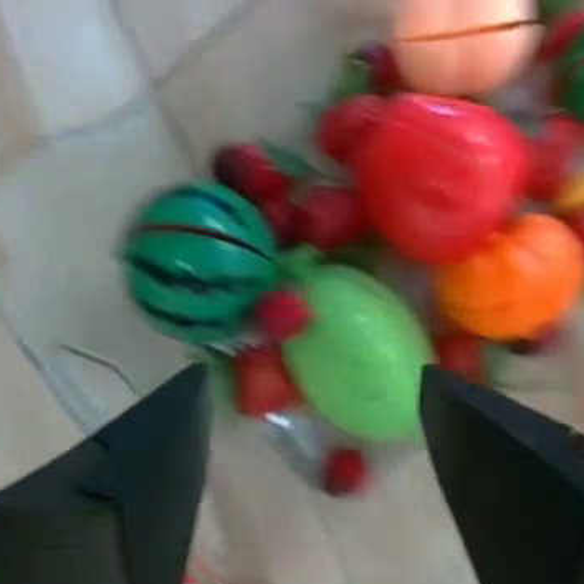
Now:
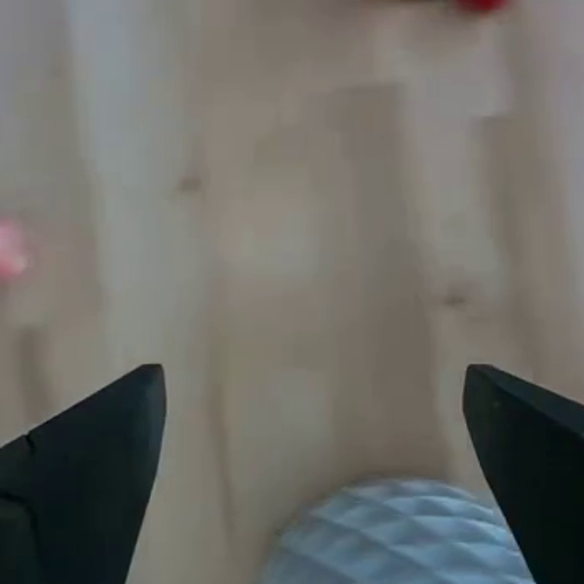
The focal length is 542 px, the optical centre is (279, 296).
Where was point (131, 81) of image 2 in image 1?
out of view
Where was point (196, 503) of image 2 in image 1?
out of view
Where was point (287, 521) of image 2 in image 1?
out of view
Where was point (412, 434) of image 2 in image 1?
out of view
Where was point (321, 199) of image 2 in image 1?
out of view
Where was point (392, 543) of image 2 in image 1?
out of view
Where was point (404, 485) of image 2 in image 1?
out of view
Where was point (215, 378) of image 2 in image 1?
out of view
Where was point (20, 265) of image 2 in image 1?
out of view
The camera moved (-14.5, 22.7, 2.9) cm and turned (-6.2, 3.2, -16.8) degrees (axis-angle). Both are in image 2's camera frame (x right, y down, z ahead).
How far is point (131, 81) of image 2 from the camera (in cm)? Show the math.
Same point in image 1: out of view, so can't triangulate
Depth by eye: about 22.5 cm
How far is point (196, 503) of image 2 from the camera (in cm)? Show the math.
Same point in image 1: out of view, so can't triangulate
Depth by eye: about 22.5 cm
